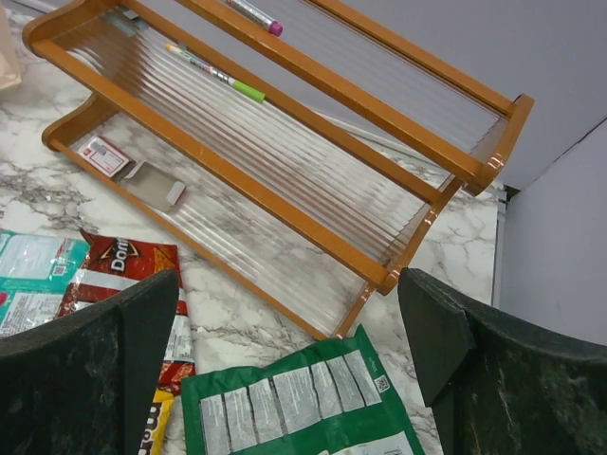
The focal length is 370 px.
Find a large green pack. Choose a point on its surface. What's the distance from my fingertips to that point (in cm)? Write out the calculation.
Where the fingertips would meet: at (288, 275), depth ≈ 14.9 cm
Large green pack: at (327, 400), depth ≈ 43.3 cm
Forward = object depth - fingertip depth = 43.3 - 14.9 = 28.4 cm
Right of the fingertips ≈ 3.3 cm
Down from the fingertips ≈ 18.1 cm
Straight-line distance = √(forward² + right² + down²) = √(28.4² + 3.3² + 18.1²) = 33.8 cm
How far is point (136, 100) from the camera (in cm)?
40.9
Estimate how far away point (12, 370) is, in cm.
6.2
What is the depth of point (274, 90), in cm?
44.8
